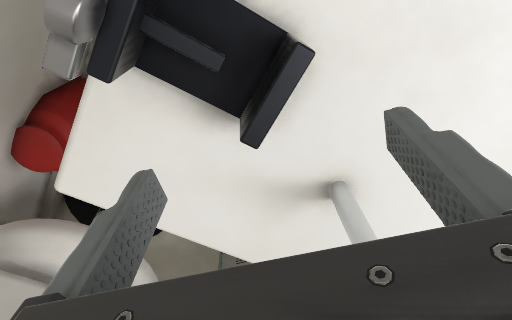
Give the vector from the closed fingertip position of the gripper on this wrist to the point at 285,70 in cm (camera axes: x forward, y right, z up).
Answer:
(10.8, 1.9, 7.3)

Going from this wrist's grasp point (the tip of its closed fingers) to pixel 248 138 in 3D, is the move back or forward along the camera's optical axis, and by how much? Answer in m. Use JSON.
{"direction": "forward", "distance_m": 0.135}

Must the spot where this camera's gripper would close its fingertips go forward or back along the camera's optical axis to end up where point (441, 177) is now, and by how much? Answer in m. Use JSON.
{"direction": "back", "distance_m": 0.057}

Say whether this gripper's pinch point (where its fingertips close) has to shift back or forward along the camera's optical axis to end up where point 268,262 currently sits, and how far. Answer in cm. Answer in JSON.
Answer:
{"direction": "back", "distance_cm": 8.7}

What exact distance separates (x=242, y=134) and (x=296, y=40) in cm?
9.2

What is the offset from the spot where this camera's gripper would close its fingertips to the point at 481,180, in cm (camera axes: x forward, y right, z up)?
(-6.7, 5.6, -0.6)

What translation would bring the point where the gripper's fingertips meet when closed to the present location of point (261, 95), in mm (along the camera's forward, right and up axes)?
(132, 0, 57)

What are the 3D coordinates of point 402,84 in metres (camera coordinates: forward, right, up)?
(0.348, 0.161, 0.083)

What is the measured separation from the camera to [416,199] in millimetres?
423

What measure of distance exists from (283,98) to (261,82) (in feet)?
0.162

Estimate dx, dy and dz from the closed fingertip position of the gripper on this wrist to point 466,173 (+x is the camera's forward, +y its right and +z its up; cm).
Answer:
(-6.3, 5.4, -0.5)

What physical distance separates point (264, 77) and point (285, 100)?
49mm

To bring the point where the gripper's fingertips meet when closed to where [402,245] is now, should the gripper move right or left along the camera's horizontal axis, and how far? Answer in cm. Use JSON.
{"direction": "right", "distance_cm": 2.2}

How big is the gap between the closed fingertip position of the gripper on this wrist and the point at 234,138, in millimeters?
220

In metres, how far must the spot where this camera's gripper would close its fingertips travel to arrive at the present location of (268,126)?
0.134

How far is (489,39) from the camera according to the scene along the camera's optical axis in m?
0.330

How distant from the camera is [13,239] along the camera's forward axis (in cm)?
67.7

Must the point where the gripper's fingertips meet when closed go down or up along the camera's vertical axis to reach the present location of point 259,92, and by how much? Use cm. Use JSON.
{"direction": "up", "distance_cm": 6.3}

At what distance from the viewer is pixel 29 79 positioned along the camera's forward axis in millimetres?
695

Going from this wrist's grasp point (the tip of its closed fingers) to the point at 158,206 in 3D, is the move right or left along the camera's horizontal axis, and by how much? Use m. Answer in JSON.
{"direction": "left", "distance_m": 0.052}
